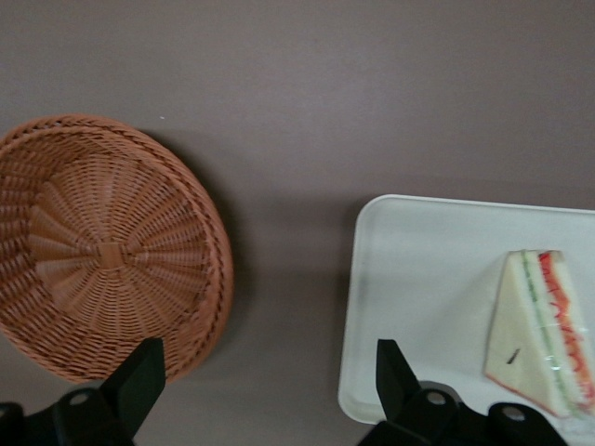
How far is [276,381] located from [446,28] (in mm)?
412

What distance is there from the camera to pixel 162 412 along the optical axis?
458mm

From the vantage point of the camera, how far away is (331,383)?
420 millimetres

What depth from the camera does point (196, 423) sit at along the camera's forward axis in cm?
45.6

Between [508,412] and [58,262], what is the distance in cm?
46.0

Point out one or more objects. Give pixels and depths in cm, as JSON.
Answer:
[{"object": "sandwich", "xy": [535, 325], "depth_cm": 32.5}, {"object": "basket", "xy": [101, 242], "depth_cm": 39.8}, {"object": "tray", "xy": [419, 280], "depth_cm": 38.0}]

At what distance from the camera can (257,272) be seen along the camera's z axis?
15.73 inches

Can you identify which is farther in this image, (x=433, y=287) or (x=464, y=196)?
(x=433, y=287)

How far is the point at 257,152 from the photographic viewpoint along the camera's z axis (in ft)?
1.22

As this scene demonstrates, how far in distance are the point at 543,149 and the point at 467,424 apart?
0.33 meters

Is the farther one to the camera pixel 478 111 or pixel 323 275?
pixel 323 275

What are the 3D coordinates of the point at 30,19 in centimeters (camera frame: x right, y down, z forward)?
(-27.5, -21.3, 36.8)

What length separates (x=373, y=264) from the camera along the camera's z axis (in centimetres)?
38.2

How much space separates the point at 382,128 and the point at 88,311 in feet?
1.27

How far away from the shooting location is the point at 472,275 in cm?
37.3

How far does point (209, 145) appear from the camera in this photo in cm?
37.4

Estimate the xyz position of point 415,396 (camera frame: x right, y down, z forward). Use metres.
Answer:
(0.034, 0.049, 0.105)
